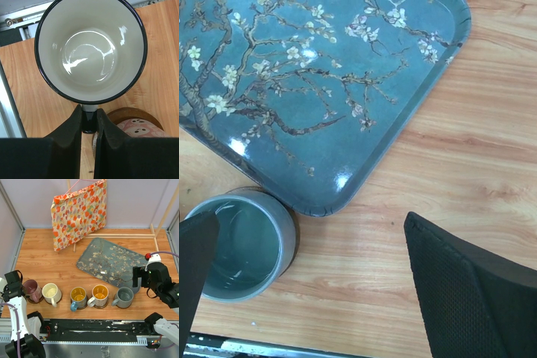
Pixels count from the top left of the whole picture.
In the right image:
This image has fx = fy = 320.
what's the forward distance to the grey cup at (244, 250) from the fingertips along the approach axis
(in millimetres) The grey cup at (244, 250): 83mm.
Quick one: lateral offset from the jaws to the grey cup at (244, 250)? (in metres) About 0.077m left, I think.
